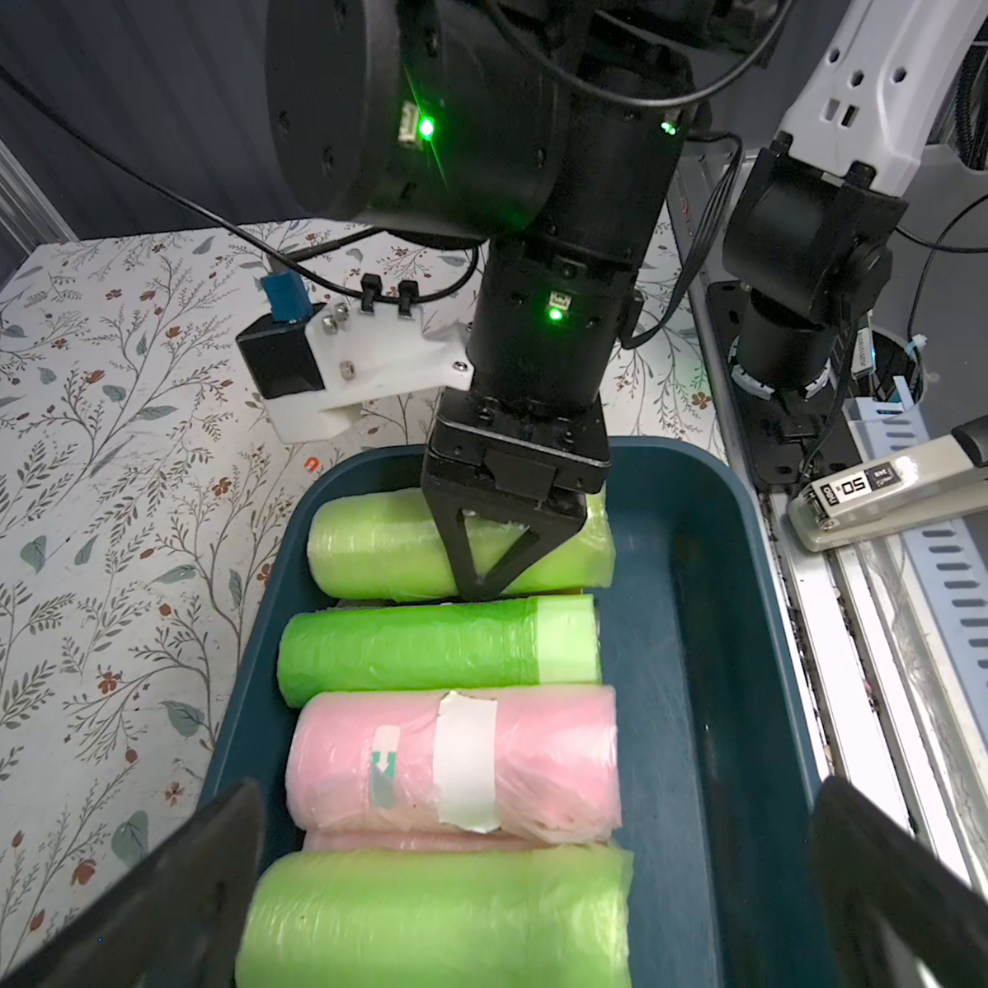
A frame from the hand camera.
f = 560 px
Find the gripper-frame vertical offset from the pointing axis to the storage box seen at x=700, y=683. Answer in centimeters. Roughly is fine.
down: 13
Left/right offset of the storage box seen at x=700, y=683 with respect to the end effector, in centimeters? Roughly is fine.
right: 9
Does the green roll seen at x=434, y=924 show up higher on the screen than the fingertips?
no
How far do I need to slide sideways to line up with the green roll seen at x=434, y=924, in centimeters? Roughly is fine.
left: 3
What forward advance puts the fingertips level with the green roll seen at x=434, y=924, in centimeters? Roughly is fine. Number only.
4
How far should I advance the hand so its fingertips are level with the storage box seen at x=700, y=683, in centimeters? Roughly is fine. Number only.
16
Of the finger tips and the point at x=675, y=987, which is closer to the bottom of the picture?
the point at x=675, y=987
